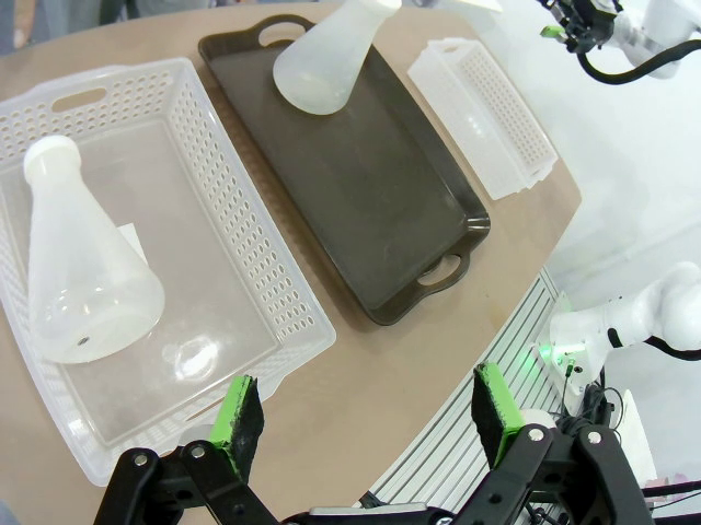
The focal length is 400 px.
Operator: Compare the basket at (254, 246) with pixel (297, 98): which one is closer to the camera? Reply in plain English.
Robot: Pretty sure it's the basket at (254, 246).
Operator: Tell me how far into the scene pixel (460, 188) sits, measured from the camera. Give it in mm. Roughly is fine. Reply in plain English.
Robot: Estimated at 561 mm.
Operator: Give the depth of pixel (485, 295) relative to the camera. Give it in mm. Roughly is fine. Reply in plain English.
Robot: Depth: 545 mm.
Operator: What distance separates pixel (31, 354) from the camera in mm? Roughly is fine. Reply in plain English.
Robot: Close to 181 mm.
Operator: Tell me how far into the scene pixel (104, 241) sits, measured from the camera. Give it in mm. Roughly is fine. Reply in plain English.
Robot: Pixel (104, 241) sits about 233 mm away.
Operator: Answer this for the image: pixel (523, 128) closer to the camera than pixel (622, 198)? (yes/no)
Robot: yes
